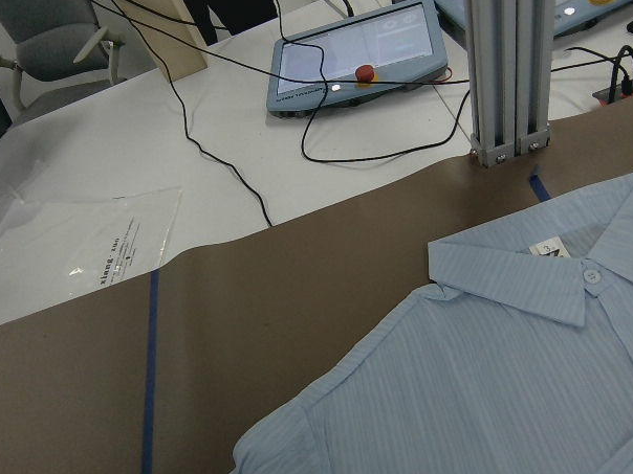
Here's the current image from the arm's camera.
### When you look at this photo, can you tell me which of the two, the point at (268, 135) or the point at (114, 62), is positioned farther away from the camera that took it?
the point at (114, 62)

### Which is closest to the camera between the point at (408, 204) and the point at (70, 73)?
the point at (408, 204)

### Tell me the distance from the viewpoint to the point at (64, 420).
458 mm

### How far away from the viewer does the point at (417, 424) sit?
358 mm

